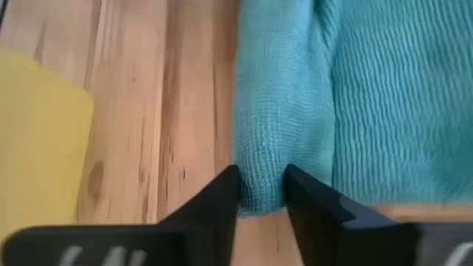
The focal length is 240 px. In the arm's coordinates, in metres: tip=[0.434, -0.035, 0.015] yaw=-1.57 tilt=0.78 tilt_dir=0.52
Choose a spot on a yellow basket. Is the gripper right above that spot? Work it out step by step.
Yellow basket: pixel (41, 140)
Spot straight below the gripper: (264, 174)
Offset right in the picture ≈ -0.163 m
Offset up in the picture ≈ 0.029 m
Picture right, in the arm's axes = (cos(yaw), sin(yaw)) = (cos(-1.57), sin(-1.57)) = (0.001, -1.000)
Picture up, in the arm's axes = (-sin(yaw), cos(yaw)) = (1.000, 0.001)
Move = offset right × picture right + offset up × picture up = -0.163 × (0.001, -1.000) + 0.029 × (1.000, 0.001) = (0.029, 0.163) m
New position = tip + move = (0.434, -0.035) + (0.029, 0.163) = (0.463, 0.128) m
Distance to move = √(0.029² + 0.163²) = 0.166 m
Lined up (within 0.02 m)? 0.166 ≥ 0.02, so no
